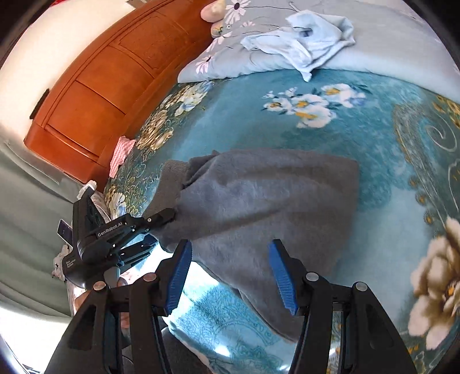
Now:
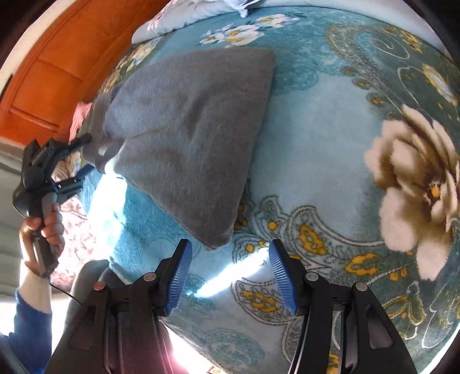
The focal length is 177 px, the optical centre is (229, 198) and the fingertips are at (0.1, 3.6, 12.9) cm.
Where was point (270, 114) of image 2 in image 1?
[352, 231]
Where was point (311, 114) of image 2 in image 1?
[383, 234]
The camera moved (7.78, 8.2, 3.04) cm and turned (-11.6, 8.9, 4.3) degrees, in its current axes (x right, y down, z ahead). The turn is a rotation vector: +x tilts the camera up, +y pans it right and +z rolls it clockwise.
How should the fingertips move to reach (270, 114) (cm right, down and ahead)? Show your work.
In image 1: (352, 231)
Lens distortion: too large to triangulate
Depth ≈ 16.6 cm
Right of the camera ≈ 4.3 cm
Down from the camera ≈ -8.7 cm
Offset = (right, down, depth) − fingertips = (4.3, -8.7, 16.6) − (0.1, 3.6, 12.9) = (4.2, -12.3, 3.7) cm
Between the fingers? no
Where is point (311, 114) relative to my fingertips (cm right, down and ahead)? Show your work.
In image 1: (383, 234)
Lens distortion: too large to triangulate
Depth ≈ 14.6 cm
Right of the camera ≈ 8.1 cm
Down from the camera ≈ -8.3 cm
Offset = (right, down, depth) − fingertips = (8.1, -8.3, 14.6) − (0.1, 3.6, 12.9) = (8.0, -11.9, 1.7) cm
Between the fingers? no
